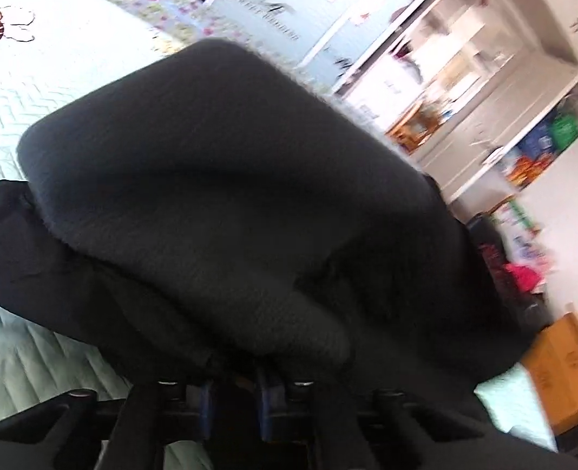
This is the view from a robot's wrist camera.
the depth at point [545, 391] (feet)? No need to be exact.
4 ft

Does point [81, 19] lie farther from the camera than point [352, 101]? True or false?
False

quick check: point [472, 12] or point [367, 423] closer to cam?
Point [367, 423]

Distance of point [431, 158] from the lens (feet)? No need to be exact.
11 ft

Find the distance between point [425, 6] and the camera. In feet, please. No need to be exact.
7 ft

